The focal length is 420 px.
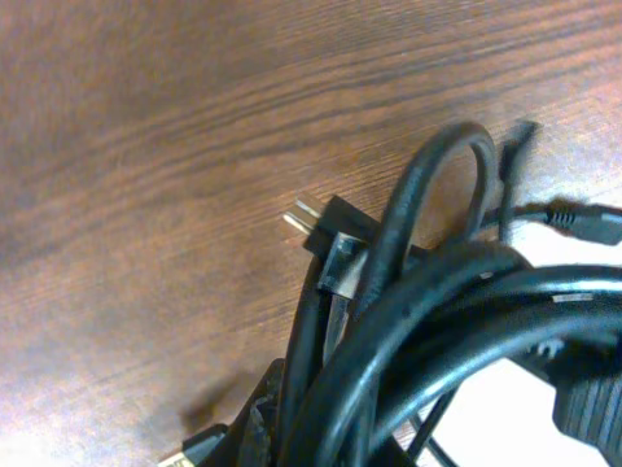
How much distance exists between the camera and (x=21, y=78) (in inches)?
6.98

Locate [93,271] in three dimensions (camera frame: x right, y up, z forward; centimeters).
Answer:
(-9.6, -1.7, 18.7)

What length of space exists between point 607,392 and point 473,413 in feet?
0.549

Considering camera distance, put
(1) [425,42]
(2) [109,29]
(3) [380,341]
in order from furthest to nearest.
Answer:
(1) [425,42], (2) [109,29], (3) [380,341]

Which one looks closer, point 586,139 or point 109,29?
point 109,29

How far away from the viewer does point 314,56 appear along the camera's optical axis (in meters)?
0.197

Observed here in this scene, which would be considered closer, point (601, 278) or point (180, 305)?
point (601, 278)

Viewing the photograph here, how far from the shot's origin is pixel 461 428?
8.73 inches

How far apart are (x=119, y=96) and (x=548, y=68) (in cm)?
21.2

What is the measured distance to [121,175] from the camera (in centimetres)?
18.6

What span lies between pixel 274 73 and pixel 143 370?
14.9 cm

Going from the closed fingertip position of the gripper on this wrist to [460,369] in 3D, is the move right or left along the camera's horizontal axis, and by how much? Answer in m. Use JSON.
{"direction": "right", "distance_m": 0.023}

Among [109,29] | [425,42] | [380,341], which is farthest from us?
[425,42]

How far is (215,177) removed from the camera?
0.193 meters

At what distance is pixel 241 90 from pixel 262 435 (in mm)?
163

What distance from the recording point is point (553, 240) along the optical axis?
0.734ft

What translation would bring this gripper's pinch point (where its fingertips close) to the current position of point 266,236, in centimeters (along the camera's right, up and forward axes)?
(-2.2, 3.2, 10.3)

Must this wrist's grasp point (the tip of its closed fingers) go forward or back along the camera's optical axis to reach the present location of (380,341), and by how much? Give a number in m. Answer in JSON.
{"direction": "back", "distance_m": 0.034}

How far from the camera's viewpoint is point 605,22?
221mm

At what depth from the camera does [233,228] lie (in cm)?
19.6

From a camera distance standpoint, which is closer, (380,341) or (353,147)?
(380,341)

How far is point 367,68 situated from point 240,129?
2.66 inches

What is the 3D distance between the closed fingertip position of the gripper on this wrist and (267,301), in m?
0.107

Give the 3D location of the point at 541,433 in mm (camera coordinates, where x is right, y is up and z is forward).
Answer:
(128, -112, 230)

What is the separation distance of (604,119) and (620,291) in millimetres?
194

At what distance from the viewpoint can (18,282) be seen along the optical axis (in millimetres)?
182

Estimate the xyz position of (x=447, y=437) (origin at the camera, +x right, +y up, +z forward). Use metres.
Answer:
(0.073, -0.108, 0.221)
